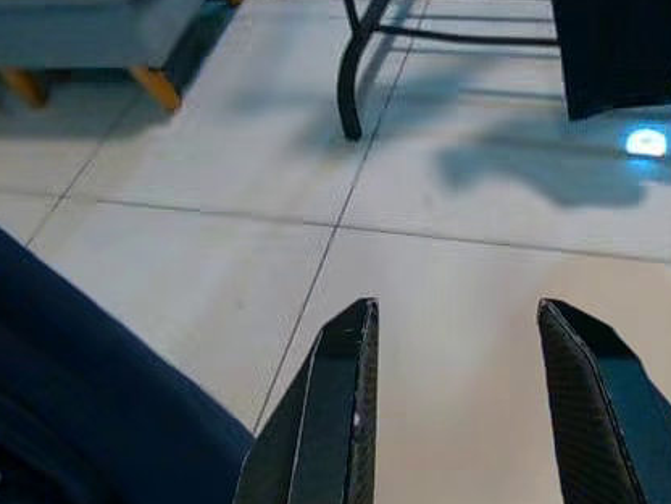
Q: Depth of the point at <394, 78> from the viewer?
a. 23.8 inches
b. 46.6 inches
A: b. 46.6 inches
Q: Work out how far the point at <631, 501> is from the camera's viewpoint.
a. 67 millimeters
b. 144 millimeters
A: a. 67 millimeters
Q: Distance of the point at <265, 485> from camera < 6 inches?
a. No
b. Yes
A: b. Yes
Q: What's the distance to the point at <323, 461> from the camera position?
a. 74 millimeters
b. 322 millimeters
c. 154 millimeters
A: a. 74 millimeters
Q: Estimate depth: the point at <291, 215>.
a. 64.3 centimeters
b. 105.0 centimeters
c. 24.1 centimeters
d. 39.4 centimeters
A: b. 105.0 centimeters
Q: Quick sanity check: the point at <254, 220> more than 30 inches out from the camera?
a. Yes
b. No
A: a. Yes
